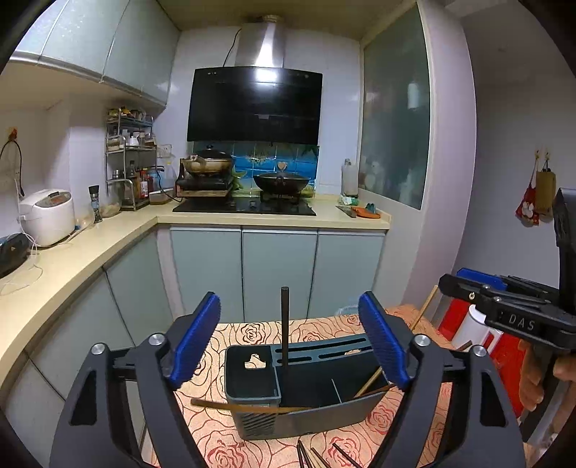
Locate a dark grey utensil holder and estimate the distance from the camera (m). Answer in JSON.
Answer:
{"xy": [324, 417], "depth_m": 0.220}

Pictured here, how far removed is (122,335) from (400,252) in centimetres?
126.4

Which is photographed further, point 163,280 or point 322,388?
point 163,280

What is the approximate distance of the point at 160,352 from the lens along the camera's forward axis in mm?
66

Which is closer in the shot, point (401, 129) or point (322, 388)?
point (322, 388)

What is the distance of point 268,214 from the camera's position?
1066 millimetres

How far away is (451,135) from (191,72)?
1636mm

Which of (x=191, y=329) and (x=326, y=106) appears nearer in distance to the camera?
(x=191, y=329)

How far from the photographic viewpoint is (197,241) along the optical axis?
1.015 meters

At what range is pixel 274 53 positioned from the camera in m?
1.097

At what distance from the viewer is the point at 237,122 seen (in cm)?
122.5

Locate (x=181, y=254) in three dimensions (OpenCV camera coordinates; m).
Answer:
(-0.533, 0.079, 1.031)

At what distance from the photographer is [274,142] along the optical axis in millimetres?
1305

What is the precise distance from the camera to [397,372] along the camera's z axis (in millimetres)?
62

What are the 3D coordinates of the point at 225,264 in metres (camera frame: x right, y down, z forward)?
(-0.312, 0.128, 1.074)

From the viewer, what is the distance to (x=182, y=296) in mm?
1119

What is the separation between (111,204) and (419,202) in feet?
4.936

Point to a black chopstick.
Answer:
(285, 324)
